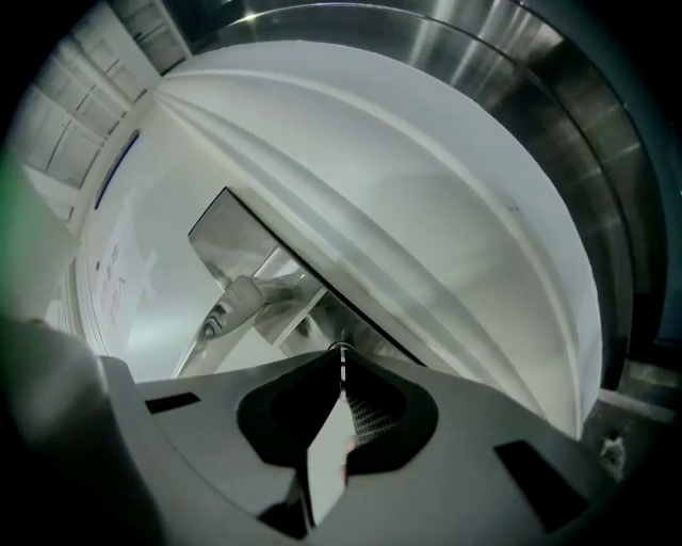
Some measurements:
How far into the scene is the spot at pixel (331,298), counting from the camera? [inches] Round it. Answer: 5 in
depth of the spot at pixel (441,340)
[inches] Round it. Answer: 4 in
Tell me which of the spot at pixel (327,156) and the spot at pixel (239,255) sits nearer to the lens. Answer: the spot at pixel (327,156)
How distant is the spot at pixel (363,314) from the spot at pixel (364,221)? [inches] Round it. Answer: 3 in
Give the depth of the spot at pixel (321,315) relative to the camera. [inches] Round it. Answer: 5 in
Guess how far the spot at pixel (363,314) is from the lens. [inches] Round it. Answer: 5 in
